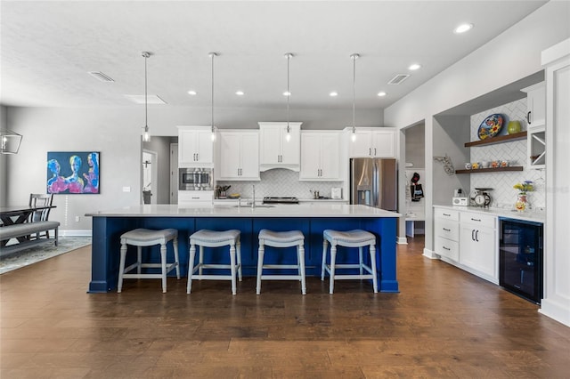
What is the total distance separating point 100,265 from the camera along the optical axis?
321cm

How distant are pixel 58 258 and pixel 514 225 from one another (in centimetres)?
616

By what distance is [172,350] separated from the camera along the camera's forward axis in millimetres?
2080

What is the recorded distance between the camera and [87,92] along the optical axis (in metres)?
5.45

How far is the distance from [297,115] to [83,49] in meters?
4.03

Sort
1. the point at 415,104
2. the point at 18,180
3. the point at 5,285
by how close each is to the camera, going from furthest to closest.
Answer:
the point at 18,180 → the point at 415,104 → the point at 5,285

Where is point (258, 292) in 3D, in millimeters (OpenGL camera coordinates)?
(-277, -1085, -3119)

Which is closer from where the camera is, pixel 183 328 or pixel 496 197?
pixel 183 328

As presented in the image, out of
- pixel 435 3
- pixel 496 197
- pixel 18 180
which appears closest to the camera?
pixel 435 3

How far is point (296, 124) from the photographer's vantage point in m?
6.07

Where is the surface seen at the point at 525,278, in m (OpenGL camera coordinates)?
(2.44, -0.90, -3.01)

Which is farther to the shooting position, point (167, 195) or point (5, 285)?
point (167, 195)

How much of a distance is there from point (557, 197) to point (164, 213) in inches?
145

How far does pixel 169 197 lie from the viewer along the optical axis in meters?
8.22

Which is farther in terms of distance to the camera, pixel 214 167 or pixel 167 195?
pixel 167 195

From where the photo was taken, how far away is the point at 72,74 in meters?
4.53

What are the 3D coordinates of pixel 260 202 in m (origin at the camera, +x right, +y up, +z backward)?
(-0.51, -0.27, -6.15)

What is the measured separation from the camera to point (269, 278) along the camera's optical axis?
3.19 metres

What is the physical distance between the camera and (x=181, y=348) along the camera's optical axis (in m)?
2.11

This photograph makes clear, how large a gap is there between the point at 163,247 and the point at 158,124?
4.19 metres

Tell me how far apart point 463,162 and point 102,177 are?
713cm

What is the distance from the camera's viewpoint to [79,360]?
6.44ft

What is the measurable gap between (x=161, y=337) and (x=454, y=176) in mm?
4563
